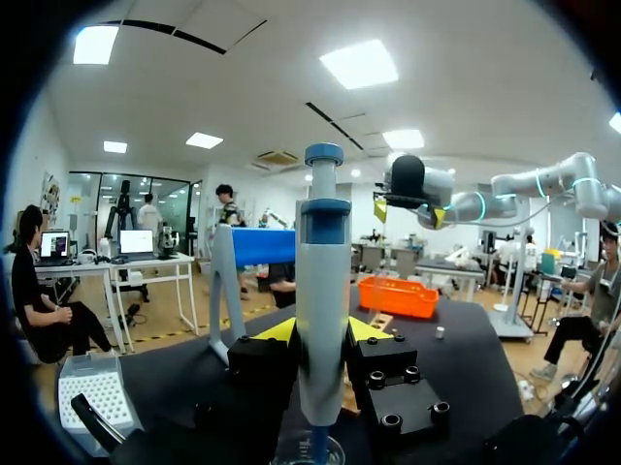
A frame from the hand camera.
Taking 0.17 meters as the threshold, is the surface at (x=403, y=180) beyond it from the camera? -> Yes.
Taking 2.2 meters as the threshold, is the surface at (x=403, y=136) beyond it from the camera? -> Yes.
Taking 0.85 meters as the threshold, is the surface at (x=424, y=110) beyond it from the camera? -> Yes.
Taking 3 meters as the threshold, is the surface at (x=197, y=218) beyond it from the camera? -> Yes.
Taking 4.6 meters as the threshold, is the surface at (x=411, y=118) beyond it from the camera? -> No.
